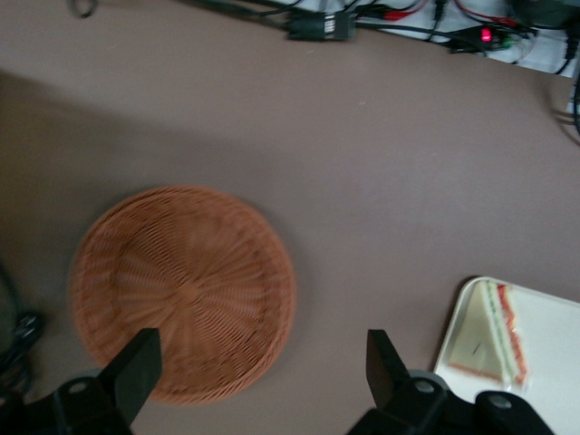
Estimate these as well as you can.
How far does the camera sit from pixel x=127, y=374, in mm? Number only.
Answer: 118
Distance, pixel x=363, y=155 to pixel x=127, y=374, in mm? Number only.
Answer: 443
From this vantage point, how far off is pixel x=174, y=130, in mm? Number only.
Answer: 492
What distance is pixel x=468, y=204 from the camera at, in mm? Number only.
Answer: 515
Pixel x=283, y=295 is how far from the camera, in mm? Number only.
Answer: 458
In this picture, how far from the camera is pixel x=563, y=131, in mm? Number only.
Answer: 513
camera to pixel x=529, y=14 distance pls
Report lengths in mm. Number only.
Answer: 477
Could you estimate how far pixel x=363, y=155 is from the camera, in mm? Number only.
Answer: 504
